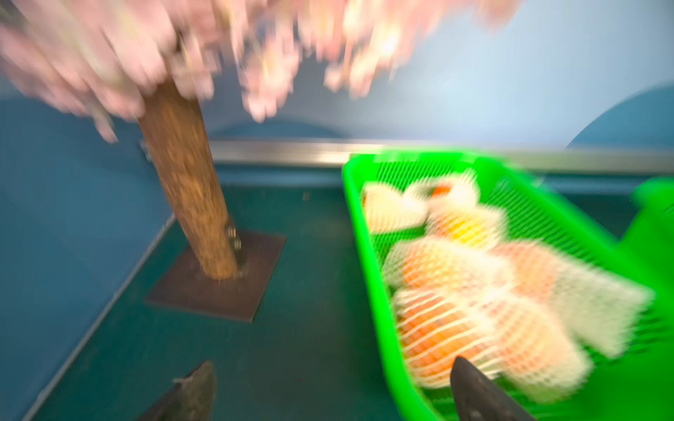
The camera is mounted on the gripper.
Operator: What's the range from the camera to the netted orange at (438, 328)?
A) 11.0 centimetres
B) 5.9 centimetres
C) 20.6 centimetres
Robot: C) 20.6 centimetres
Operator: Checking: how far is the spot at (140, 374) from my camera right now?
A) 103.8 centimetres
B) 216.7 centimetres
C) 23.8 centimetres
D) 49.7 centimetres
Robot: C) 23.8 centimetres
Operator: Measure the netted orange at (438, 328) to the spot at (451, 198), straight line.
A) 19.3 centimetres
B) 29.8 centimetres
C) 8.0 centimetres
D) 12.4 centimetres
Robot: A) 19.3 centimetres
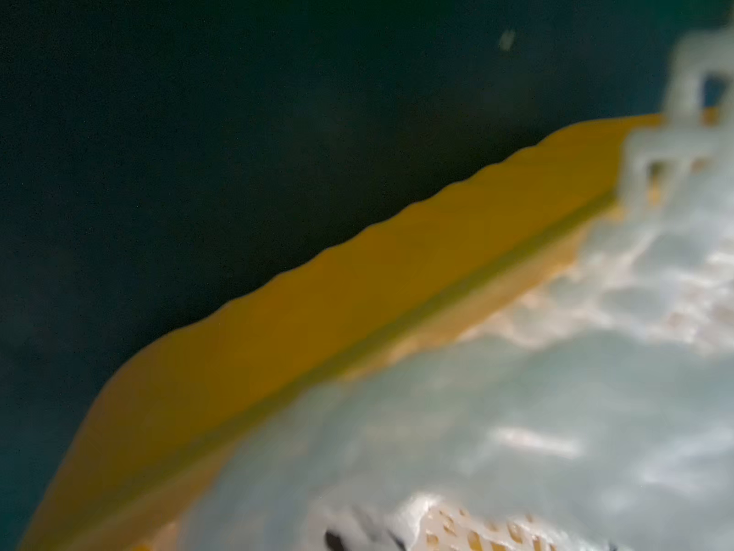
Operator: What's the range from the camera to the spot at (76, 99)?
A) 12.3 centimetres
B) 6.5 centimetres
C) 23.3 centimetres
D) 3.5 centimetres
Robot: B) 6.5 centimetres
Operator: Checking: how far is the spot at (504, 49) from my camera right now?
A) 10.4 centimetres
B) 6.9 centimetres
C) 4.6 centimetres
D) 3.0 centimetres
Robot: A) 10.4 centimetres
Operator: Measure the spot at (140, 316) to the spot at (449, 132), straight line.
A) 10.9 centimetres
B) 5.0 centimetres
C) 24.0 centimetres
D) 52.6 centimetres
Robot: A) 10.9 centimetres
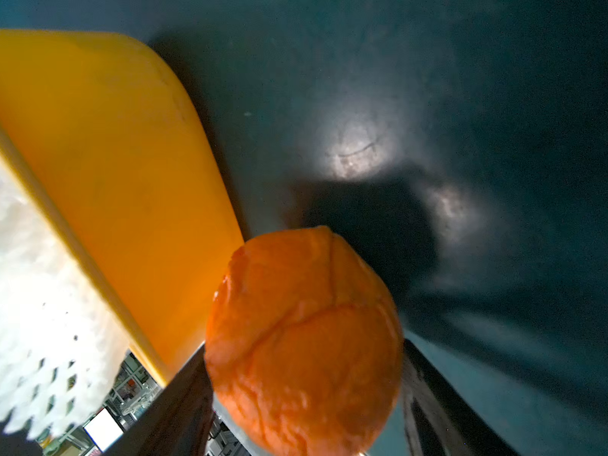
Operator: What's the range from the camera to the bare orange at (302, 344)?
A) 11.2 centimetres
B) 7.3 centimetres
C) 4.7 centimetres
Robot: B) 7.3 centimetres
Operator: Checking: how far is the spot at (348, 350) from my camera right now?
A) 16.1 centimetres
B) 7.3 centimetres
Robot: B) 7.3 centimetres
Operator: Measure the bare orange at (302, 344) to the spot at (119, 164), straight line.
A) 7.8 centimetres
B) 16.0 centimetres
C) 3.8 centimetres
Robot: A) 7.8 centimetres
